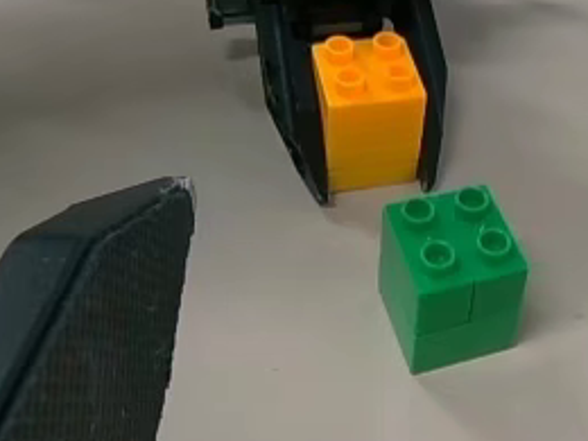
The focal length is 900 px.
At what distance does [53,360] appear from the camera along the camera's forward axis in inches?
2.75

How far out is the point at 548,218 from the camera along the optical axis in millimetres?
270

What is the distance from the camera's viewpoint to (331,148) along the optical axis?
278 mm

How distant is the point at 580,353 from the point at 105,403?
0.187 m

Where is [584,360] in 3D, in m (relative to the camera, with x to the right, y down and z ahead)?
(0.078, 0.038, 0.238)

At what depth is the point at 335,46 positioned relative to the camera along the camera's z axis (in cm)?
28.1

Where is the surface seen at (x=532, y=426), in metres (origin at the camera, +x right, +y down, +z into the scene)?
(0.061, 0.052, 0.227)

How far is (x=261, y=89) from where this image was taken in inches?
12.49

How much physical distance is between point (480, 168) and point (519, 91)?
0.138ft

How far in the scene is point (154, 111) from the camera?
311 millimetres

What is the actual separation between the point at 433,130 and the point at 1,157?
0.139 meters

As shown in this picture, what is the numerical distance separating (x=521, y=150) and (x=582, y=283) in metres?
0.055

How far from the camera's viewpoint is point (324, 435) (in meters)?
0.230

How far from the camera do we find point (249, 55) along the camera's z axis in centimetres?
33.0

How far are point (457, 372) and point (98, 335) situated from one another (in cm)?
17.6

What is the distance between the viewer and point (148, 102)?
0.314 metres

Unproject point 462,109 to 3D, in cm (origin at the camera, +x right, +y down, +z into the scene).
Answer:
(5.9, -3.9, 30.6)
